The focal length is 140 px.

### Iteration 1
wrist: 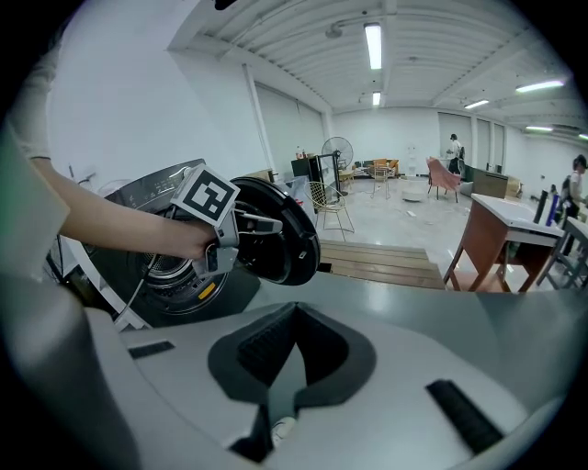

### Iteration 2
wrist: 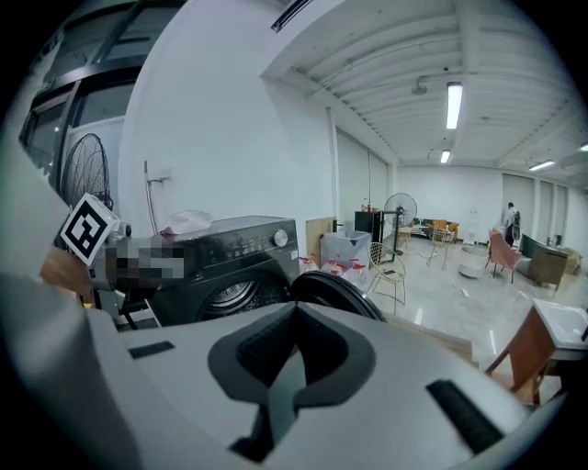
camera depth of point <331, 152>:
6 ft
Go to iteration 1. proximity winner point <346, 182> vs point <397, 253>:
Point <397, 253>
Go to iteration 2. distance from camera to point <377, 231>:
8 ft
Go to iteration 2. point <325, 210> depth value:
6 ft
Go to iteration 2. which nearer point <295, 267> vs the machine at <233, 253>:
The machine at <233, 253>
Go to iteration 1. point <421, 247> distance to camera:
4 ft
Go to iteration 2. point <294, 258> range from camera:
2 ft
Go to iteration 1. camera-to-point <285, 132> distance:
8 ft
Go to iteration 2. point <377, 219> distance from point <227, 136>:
8 ft
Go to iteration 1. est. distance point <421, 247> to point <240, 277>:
6 ft
